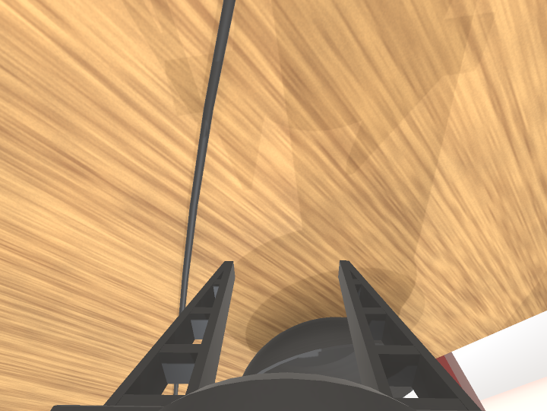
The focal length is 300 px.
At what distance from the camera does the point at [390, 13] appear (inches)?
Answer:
3.9 inches
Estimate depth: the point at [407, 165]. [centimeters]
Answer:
13.7 centimeters
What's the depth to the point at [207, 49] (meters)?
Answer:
0.099 meters
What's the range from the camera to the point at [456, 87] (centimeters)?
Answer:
11.7 centimeters
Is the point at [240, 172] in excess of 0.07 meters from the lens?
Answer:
Yep
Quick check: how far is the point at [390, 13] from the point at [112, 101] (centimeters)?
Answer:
9.8 centimeters
